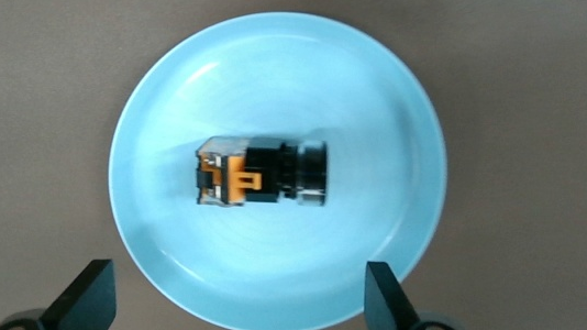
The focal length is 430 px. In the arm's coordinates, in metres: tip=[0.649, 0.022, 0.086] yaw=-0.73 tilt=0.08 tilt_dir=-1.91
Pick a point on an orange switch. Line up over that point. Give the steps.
Orange switch: pixel (261, 173)
Where the gripper would land: (244, 206)
Offset right in the image ≈ 0.011 m
Offset up in the image ≈ 0.030 m
Image right, in the arm's axes = (cos(yaw), sin(yaw)) = (cos(-0.73), sin(-0.73)) = (0.745, -0.667)
Image up, in the arm's axes = (-sin(yaw), cos(yaw)) = (0.667, 0.745)
Move = offset right · image right + offset up · image up = 0.011 · (0.745, -0.667) + 0.030 · (0.667, 0.745) = (0.028, 0.015) m
Target = tip + move = (0.649, 0.022) + (0.028, 0.015) = (0.677, 0.037) m
Distance to move = √(0.028² + 0.015²) = 0.032 m
Lined up already (within 0.02 m)? 0.032 ≥ 0.02, so no
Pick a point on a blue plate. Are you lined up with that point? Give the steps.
Blue plate: pixel (373, 97)
Where the gripper would land: (244, 206)
Offset right in the image ≈ 0.074 m
Offset up in the image ≈ 0.062 m
Image right, in the arm's axes = (cos(yaw), sin(yaw)) = (cos(-0.73), sin(-0.73)) = (0.745, -0.667)
Image up, in the arm's axes = (-sin(yaw), cos(yaw)) = (0.667, 0.745)
Move = offset right · image right + offset up · image up = 0.074 · (0.745, -0.667) + 0.062 · (0.667, 0.745) = (0.096, -0.003) m
Target = tip + move = (0.649, 0.022) + (0.096, -0.003) = (0.745, 0.019) m
Distance to move = √(0.096² + (-0.003)²) = 0.096 m
Lined up (within 0.02 m)? 0.096 ≥ 0.02, so no
